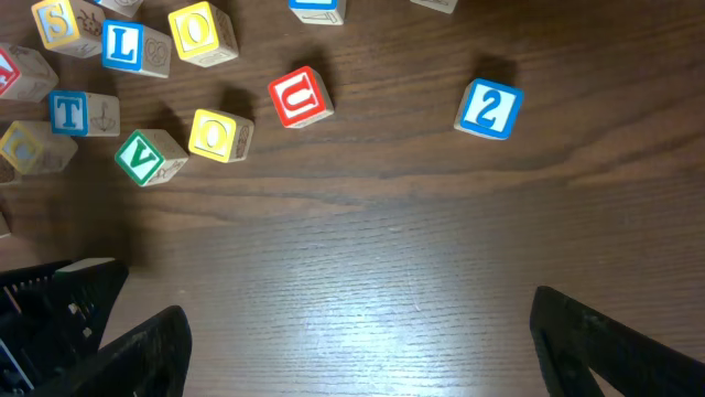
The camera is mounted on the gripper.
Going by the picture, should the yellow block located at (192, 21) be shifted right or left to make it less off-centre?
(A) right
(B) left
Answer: A
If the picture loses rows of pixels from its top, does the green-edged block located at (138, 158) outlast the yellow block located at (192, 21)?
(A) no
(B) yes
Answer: B
